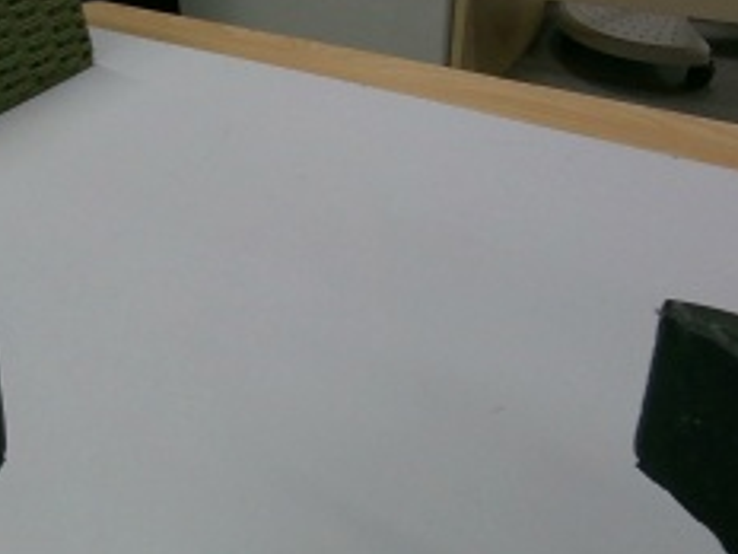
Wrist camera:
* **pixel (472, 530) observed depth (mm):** 237
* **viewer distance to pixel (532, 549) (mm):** 233
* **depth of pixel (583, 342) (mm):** 307
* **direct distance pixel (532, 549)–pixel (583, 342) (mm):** 102
